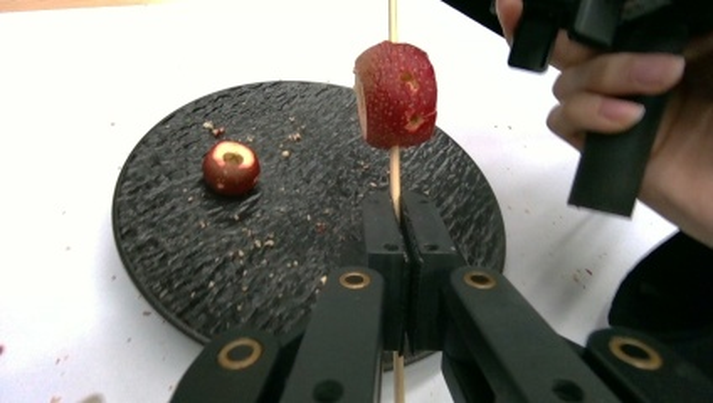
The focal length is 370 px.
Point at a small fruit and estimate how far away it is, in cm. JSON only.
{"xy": [394, 76], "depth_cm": 9.1}
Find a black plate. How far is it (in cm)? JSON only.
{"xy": [229, 259], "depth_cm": 17.2}
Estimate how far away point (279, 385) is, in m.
0.057
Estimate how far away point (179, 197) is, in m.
0.187
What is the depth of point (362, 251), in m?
0.083
